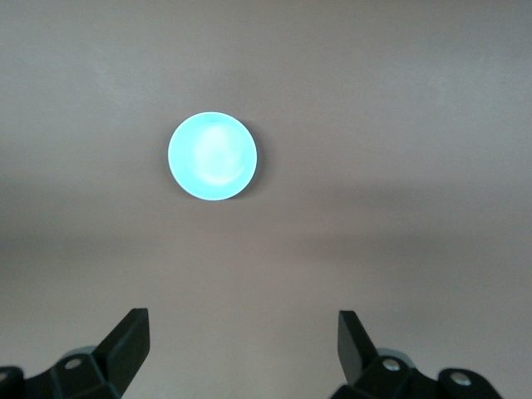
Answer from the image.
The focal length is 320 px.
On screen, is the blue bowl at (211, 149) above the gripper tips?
Yes.
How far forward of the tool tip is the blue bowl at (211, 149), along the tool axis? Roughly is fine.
0.32 metres.
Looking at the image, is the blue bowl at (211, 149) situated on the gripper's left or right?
Left.
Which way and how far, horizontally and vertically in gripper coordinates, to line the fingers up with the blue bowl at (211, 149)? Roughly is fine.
Left by 0.07 metres, then up by 0.10 metres.
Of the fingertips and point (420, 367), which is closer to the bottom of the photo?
Point (420, 367).
